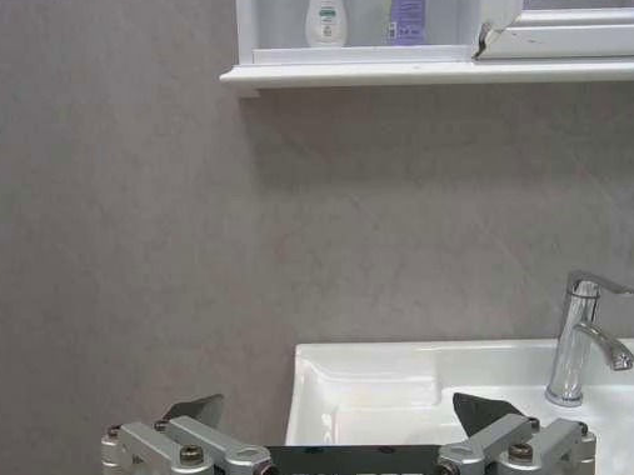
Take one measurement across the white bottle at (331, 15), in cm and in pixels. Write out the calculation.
Physical size ≈ 4.6 cm
Edges: (306, 15), (345, 15)
Size in pixels = 345 - 306 = 39 px
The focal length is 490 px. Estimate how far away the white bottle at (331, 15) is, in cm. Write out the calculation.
Distance from the camera = focal length * physical size / size in pixels = 490 * 4.6 / 39 = 57.8 cm
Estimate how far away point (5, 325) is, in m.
0.786
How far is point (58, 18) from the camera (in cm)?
66.4
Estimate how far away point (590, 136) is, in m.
0.692
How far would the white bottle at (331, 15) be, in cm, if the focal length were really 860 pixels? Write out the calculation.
Distance from the camera = focal length * physical size / size in pixels = 860 * 4.6 / 39 = 101.4 cm
